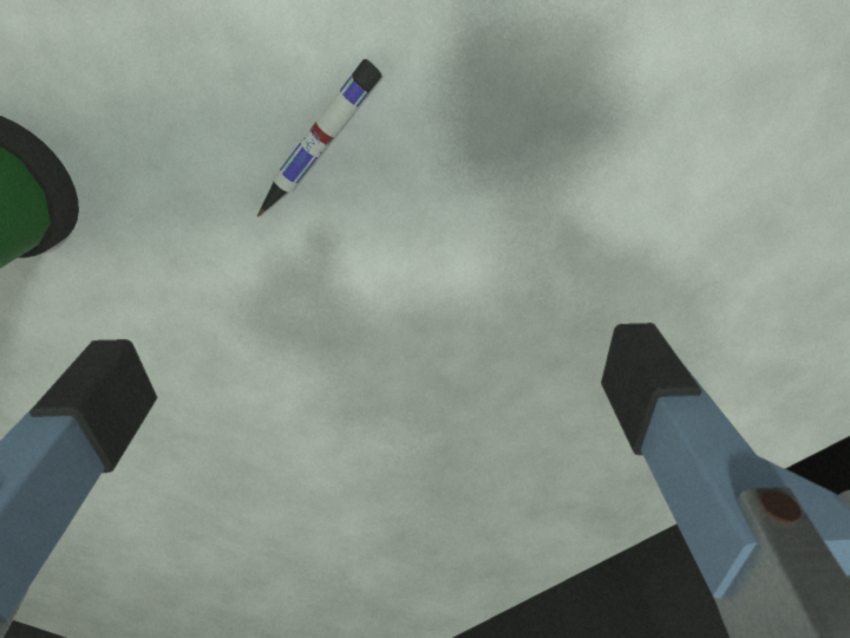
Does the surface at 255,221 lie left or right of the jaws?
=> Left.
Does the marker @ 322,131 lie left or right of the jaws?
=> Left.
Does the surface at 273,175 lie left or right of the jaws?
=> Left.
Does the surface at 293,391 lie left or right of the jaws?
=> Left.
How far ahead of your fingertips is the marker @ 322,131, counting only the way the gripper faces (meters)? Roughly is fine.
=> 0.21 meters.
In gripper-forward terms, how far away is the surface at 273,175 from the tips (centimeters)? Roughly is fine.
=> 23 centimeters.
